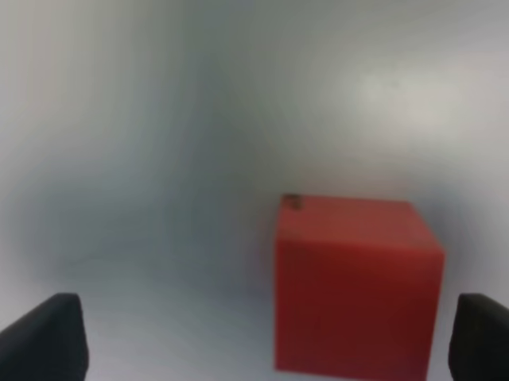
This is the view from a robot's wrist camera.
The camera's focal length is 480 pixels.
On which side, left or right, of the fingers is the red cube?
Right.
